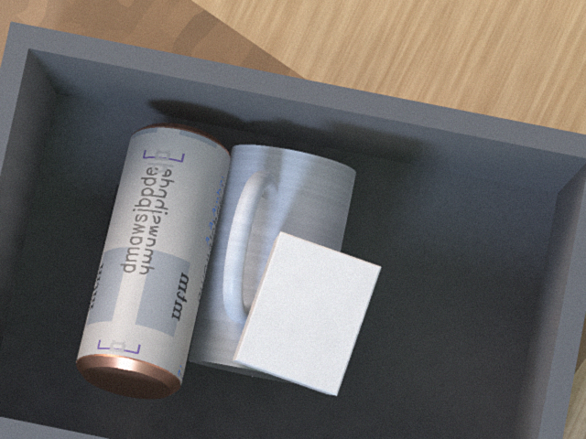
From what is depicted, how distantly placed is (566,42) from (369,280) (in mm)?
229

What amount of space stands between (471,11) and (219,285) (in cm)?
21.6

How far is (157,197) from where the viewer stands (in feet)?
3.291

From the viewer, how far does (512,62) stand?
1.097 m

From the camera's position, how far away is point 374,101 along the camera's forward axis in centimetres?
97.1

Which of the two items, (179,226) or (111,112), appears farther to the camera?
(111,112)

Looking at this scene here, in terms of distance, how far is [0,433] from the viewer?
95.0 centimetres

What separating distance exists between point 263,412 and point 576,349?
0.193 metres

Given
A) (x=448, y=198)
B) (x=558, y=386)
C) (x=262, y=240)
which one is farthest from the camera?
(x=448, y=198)

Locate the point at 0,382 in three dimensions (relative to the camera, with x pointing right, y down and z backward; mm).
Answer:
(-156, 87, -1070)

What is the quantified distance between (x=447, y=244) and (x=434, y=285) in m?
0.023

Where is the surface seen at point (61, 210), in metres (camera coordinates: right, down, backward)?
(-0.125, -0.005, -1.082)

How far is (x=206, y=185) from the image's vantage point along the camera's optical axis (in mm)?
1015

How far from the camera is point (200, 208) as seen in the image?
1.010 meters

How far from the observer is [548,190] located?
3.548 feet

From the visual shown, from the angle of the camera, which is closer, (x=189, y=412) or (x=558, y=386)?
(x=558, y=386)

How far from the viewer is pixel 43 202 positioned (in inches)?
42.62
